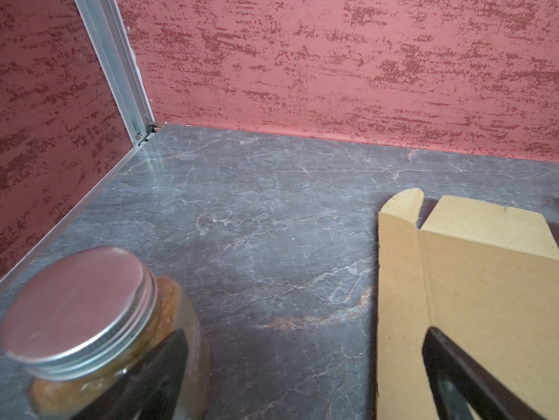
left/right distance from the fingertips to the silver metal lid
A: right by 83 mm B: left by 83 mm
B
Quick one: fingertip distance to the cardboard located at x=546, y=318?
A: 264 mm B: 144 mm
A
vertical distance from gripper axis to the silver metal lid (gripper frame) (millimeters)?
up by 15 mm
